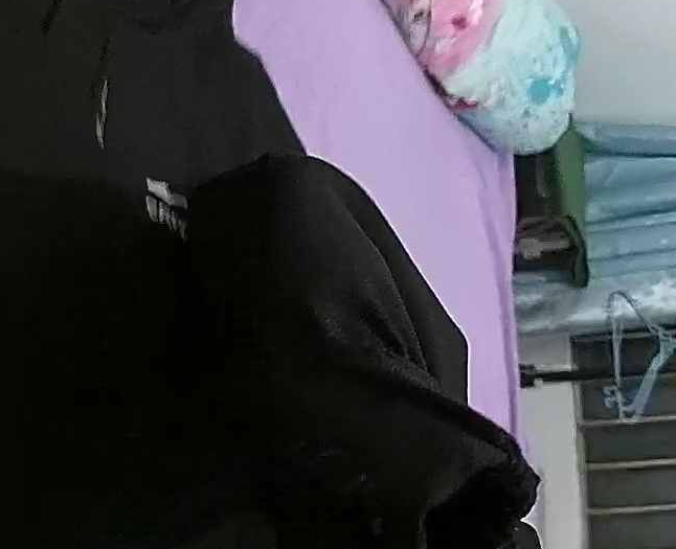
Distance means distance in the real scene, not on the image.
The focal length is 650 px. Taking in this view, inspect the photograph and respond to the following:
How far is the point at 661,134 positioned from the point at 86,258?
1836 millimetres

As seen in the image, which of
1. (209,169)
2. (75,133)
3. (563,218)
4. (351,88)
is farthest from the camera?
(563,218)

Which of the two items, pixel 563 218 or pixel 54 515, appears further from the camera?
pixel 563 218

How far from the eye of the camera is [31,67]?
10.96 inches

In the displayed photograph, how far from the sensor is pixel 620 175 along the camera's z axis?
175.5cm

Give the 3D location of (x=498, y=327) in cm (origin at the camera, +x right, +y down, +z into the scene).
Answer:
(29.7, 9.8, 116.2)

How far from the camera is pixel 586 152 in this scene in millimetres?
1843

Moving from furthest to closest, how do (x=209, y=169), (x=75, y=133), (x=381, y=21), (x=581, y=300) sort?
(x=581, y=300) → (x=381, y=21) → (x=209, y=169) → (x=75, y=133)

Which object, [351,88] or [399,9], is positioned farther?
[399,9]

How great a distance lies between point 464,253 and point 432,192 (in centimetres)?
14.2

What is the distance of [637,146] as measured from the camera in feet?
5.739

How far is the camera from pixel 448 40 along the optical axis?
3.258 ft

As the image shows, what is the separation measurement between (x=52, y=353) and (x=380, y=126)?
62.0 cm

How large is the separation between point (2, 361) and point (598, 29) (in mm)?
1593

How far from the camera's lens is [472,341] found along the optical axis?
1.025 m

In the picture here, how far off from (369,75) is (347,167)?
0.590ft

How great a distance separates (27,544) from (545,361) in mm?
1605

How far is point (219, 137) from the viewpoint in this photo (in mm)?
442

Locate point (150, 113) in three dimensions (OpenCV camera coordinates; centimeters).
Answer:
(-11.6, -9.8, 37.3)

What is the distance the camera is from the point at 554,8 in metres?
1.217

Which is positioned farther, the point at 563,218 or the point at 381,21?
the point at 563,218

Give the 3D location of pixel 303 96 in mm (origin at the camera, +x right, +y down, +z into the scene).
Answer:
(-36, -175, 618)

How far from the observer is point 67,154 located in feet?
0.991
